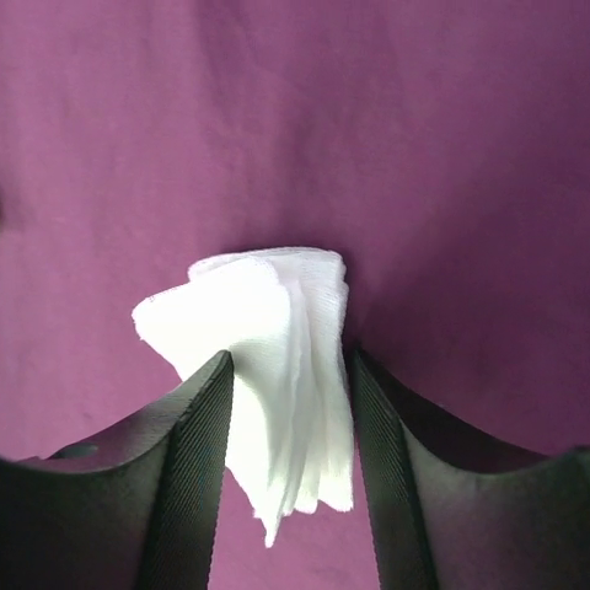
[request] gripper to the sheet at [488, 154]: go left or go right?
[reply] right
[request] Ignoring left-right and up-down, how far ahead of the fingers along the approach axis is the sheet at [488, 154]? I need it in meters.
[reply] around 0.010 meters
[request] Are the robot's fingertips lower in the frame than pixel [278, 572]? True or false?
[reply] false
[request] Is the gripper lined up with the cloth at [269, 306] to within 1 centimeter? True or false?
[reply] false
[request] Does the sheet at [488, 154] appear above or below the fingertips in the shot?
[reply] above
